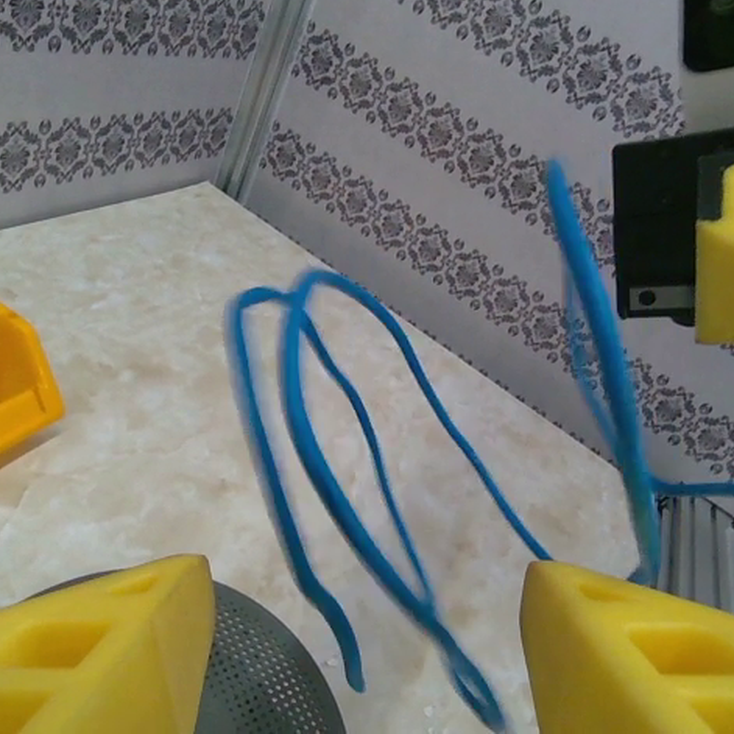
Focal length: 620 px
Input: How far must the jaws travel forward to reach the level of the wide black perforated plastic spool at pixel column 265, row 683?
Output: About 0.138 meters along the axis.
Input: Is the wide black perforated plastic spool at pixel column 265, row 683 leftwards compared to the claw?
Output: yes
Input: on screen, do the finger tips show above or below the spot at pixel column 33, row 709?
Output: The finger tips appear above the spot at pixel column 33, row 709 in the shot.
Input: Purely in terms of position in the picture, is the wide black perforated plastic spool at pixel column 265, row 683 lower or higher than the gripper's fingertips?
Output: In the picture, the wide black perforated plastic spool at pixel column 265, row 683 appears lower than the gripper's fingertips.
